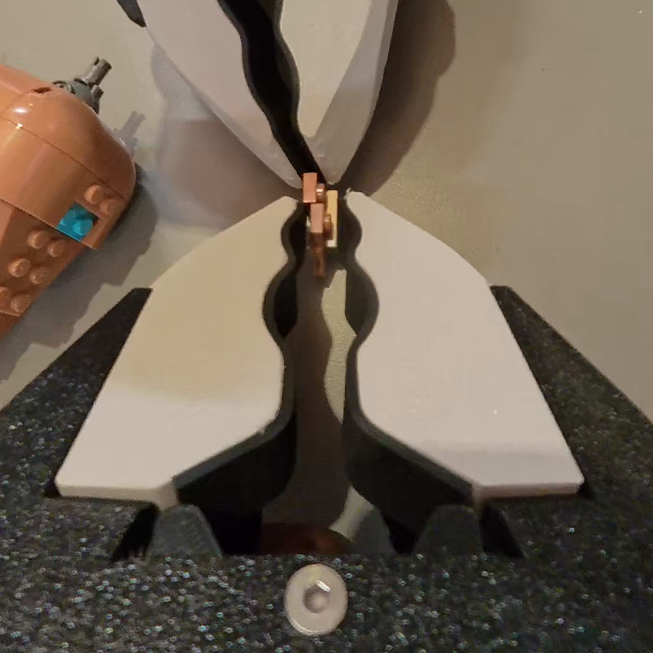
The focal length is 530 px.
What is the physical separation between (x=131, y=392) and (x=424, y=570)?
0.148 ft

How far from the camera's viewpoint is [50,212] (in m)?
0.120

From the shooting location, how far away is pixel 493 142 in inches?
5.99

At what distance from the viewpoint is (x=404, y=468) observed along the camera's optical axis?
71mm

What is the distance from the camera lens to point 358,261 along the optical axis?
10.1 centimetres

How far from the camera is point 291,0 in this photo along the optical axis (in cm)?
10.4

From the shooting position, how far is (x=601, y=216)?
5.80 inches

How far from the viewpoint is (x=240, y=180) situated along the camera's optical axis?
15.6 cm

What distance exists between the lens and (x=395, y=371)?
0.081m

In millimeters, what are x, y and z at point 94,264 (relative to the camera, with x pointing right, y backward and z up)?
(-70, -156, 20)

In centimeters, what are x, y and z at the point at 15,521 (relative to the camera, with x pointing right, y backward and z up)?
(-3.6, -6.4, -2.1)

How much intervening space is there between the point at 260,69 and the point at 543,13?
100 mm

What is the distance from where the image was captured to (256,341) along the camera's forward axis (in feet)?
0.278

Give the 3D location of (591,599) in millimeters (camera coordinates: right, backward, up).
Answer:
(25, -55, -25)
